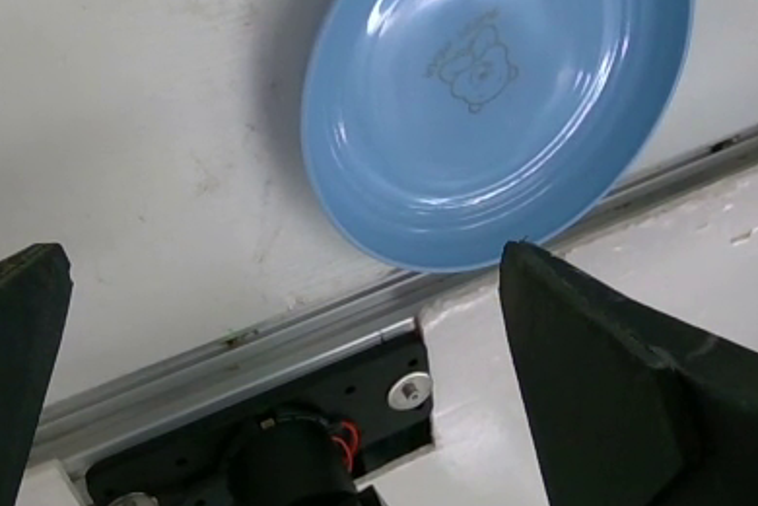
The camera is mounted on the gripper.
Based on this photo, does the blue plate located at x=500, y=53 appear right of the end effector?
Answer:
Yes.
Is advancing the gripper 40 cm enough to take its fingertips past the blue plate located at x=500, y=53?
Answer:
Yes.
